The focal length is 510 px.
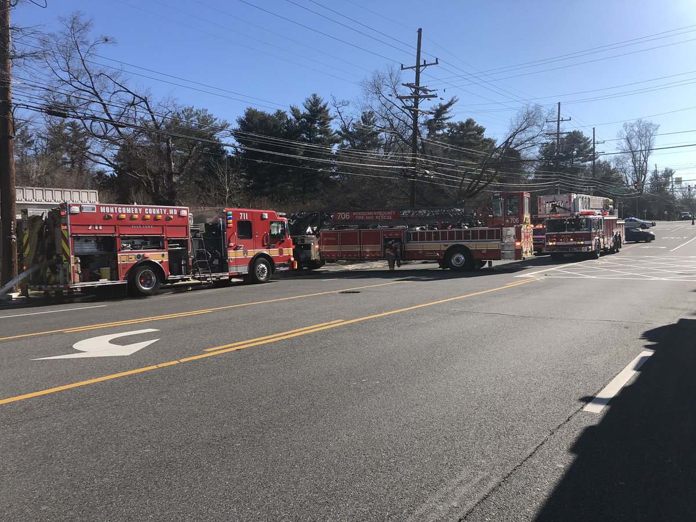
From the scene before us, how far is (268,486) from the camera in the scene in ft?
10.9

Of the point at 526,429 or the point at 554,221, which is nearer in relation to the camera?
the point at 526,429

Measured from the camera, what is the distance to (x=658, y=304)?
443 inches

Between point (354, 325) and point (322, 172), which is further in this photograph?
point (322, 172)

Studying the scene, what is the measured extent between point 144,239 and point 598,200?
89.6 ft

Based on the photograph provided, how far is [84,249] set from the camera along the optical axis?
14.3 meters

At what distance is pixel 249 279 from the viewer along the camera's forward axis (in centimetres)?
1909

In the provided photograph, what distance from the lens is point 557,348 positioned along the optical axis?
7070mm

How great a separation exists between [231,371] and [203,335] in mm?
2359

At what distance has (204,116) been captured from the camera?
43219 mm

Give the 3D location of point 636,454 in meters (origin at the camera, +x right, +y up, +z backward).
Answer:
(2.16, -1.45, -3.79)

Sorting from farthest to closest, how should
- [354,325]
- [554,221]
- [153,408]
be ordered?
[554,221] > [354,325] > [153,408]

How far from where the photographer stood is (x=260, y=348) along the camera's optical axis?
7.24 meters

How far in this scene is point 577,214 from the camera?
84.9 ft

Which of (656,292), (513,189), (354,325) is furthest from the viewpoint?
(513,189)

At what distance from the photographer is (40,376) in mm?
5953

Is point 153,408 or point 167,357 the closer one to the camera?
point 153,408

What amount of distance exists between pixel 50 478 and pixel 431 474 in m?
2.62

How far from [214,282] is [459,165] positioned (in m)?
33.9

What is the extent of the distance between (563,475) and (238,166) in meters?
43.2

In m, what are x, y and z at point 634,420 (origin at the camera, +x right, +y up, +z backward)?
(2.53, -1.41, -4.47)

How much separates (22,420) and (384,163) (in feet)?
146

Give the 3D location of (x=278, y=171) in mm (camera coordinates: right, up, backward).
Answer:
(-6305, 8151, -45938)
